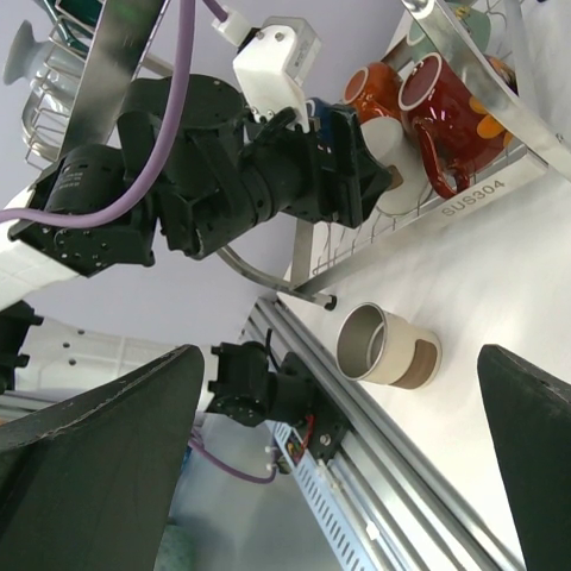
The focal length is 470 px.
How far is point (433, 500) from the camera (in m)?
0.429
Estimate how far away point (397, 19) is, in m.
0.824
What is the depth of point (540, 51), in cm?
49.5
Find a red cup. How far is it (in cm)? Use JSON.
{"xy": [460, 137], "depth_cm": 41.0}
